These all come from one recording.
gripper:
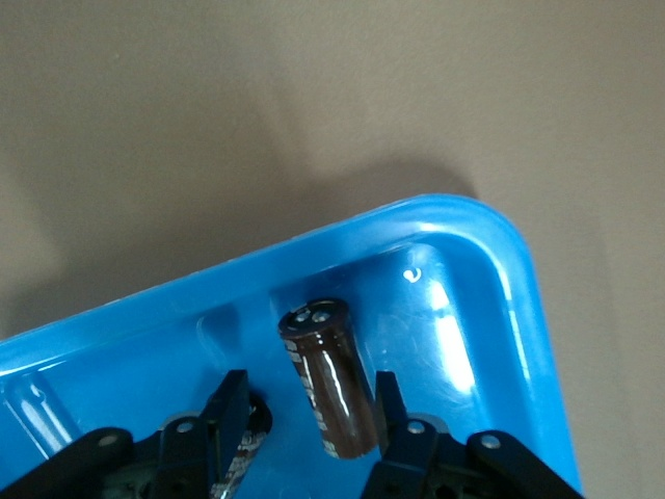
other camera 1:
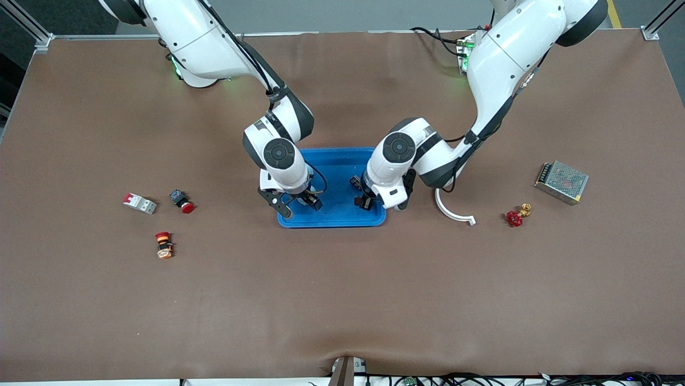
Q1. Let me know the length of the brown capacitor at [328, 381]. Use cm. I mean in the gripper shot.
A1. about 6.5 cm

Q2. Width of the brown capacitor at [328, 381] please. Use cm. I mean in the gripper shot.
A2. about 2.4 cm

